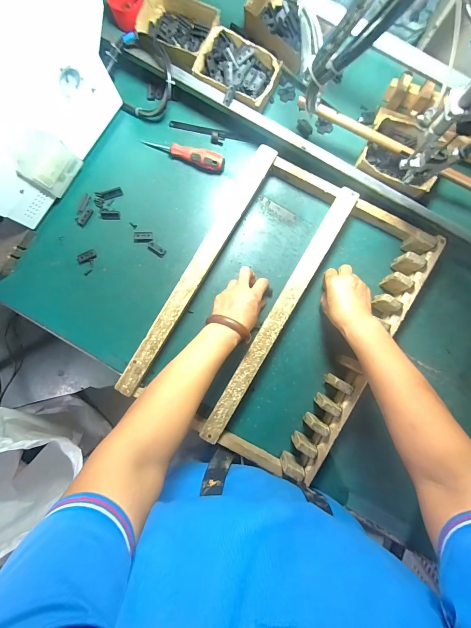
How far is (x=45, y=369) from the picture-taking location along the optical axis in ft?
4.760

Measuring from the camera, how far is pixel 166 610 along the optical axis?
185 mm

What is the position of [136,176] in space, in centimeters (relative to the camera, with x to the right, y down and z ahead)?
(-19.4, -27.0, 59.8)

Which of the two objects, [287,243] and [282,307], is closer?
[282,307]

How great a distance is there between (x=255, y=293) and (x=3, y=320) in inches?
59.58

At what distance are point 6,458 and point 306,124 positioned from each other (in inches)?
60.01

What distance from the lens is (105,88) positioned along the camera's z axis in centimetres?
53.1

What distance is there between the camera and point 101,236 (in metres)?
0.592

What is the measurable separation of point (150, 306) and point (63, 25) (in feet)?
1.401

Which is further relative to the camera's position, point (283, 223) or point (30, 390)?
point (30, 390)

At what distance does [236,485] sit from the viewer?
430mm

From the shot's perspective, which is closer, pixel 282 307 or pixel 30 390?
pixel 282 307

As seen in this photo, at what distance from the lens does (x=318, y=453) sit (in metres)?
0.514

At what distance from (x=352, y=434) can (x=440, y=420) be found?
26.2cm

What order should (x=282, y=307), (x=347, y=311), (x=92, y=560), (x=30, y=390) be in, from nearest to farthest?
(x=92, y=560) → (x=347, y=311) → (x=282, y=307) → (x=30, y=390)

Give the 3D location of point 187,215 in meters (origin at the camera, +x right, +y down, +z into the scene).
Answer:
(-0.094, -0.194, 0.599)

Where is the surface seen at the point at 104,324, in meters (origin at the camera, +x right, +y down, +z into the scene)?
(-0.254, 0.020, 0.588)

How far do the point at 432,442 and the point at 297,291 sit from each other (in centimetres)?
28.8

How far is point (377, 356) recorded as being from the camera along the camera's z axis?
411 mm

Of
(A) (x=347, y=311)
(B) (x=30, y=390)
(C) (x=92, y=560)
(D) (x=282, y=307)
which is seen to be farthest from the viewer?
(B) (x=30, y=390)

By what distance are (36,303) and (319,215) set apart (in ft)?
1.876

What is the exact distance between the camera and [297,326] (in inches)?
22.70

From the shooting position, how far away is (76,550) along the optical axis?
205 millimetres
